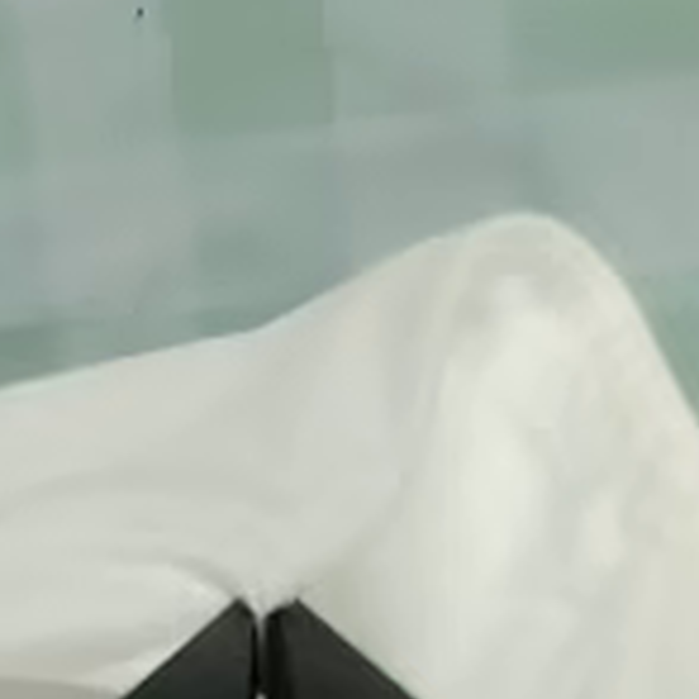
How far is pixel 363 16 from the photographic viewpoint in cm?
26.1

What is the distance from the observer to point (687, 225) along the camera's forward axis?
0.246 meters

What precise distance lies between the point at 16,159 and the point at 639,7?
159mm

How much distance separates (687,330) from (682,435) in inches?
0.93

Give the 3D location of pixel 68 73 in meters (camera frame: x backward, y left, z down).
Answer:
(-0.283, 0.073, -0.072)

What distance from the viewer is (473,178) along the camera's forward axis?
258 mm

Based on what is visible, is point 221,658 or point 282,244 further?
point 282,244

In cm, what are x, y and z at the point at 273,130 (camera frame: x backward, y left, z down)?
(-27.0, 1.9, -5.4)

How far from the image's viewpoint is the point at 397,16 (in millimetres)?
259

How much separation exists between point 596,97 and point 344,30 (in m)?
0.060

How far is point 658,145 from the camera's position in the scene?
245mm

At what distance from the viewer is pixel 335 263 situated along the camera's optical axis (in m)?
0.270

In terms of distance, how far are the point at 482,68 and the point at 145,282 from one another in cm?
10.0

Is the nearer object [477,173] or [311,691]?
[311,691]

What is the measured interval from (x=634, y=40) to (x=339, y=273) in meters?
0.083

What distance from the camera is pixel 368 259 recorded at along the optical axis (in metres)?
0.267

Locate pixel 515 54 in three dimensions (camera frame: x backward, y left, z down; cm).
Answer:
(-25.3, -3.7, -6.6)

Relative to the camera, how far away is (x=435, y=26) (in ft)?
0.842

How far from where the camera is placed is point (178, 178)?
0.278 meters
